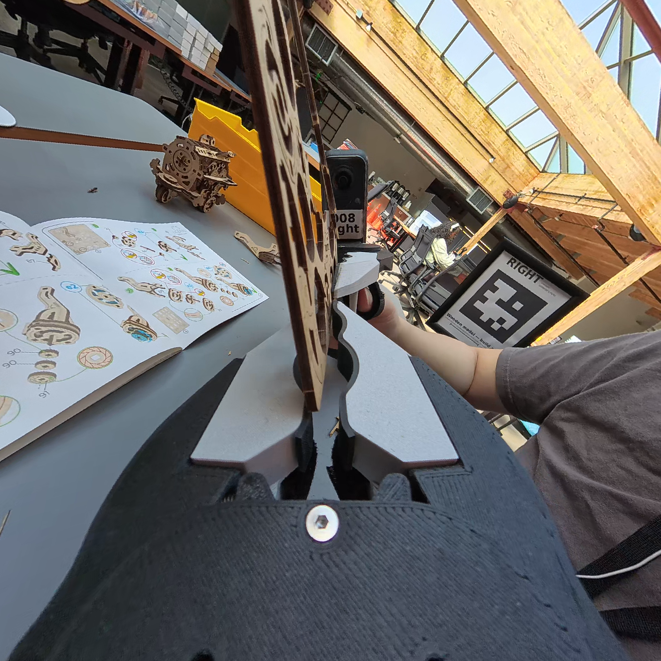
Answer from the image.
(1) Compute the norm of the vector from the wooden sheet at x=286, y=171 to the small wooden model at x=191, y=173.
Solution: 351 millimetres.
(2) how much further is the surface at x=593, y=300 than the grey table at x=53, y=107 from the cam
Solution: 3982 millimetres.
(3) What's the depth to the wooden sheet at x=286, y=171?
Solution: 66 millimetres.
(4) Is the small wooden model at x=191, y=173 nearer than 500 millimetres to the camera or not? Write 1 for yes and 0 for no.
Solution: 1
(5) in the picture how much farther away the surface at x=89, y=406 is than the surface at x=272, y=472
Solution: 79 millimetres.
